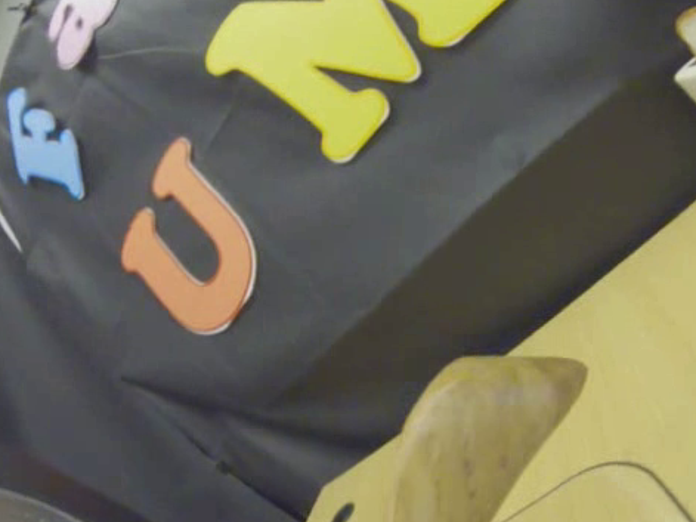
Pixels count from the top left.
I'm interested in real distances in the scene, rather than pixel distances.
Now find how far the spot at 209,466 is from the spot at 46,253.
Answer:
72.5cm
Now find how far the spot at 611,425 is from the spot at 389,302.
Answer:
42.1cm
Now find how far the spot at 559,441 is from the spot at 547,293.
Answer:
29.5cm
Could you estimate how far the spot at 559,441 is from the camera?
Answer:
38.4cm
